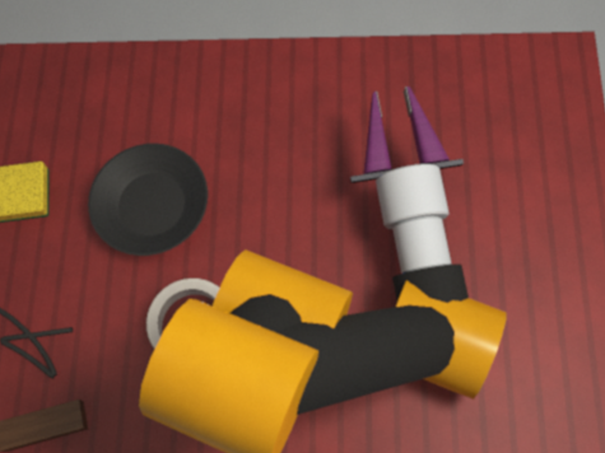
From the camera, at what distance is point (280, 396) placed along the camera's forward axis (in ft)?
1.752

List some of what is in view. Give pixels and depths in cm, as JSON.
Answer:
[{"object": "plate", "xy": [148, 199], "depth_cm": 93.4}, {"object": "block", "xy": [41, 425], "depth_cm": 82.9}, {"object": "sponge", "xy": [5, 194], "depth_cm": 92.1}]

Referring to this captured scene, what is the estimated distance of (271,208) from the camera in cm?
92.8

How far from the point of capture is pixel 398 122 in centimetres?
96.2

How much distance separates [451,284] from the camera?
0.788 meters

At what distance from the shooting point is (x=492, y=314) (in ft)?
2.556

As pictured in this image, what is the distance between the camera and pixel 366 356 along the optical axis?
0.655m

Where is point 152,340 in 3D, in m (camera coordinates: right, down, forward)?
(-0.170, 0.129, 0.852)

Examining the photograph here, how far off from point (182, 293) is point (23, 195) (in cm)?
23.8

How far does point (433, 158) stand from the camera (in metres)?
0.835

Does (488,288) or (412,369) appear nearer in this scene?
(412,369)

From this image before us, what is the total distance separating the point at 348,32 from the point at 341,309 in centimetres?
124.4

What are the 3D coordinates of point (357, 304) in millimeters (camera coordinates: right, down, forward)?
(63, 91, 883)

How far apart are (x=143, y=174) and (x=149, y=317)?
191mm

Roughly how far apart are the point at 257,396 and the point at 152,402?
3.25 inches

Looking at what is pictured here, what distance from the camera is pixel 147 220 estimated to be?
0.924 m
